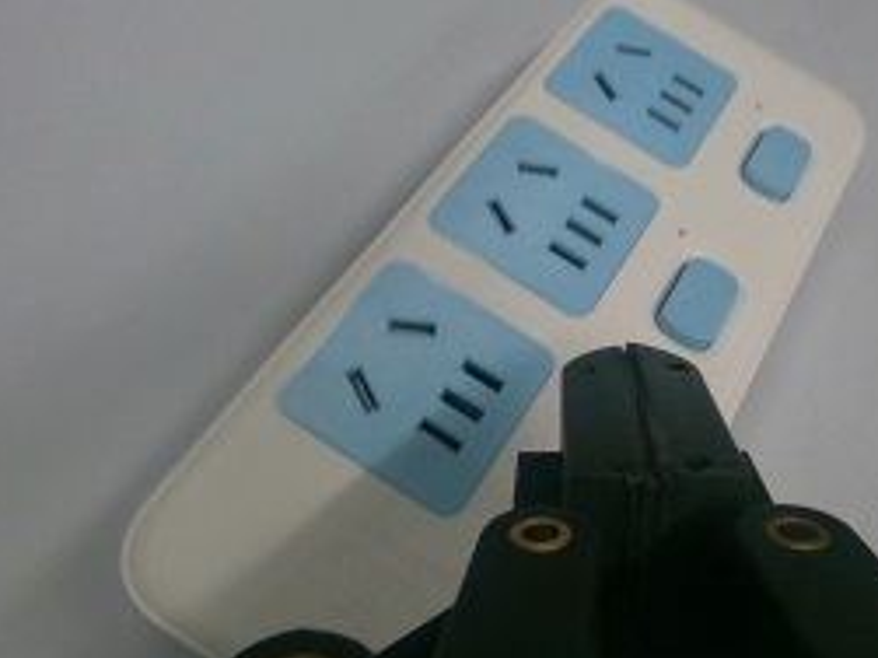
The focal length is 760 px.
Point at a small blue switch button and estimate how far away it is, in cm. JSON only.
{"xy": [697, 299], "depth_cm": 14.2}
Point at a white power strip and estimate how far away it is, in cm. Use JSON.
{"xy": [610, 225], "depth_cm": 14.5}
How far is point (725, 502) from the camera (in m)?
0.077
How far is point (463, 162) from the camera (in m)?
0.145
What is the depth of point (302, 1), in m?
0.189
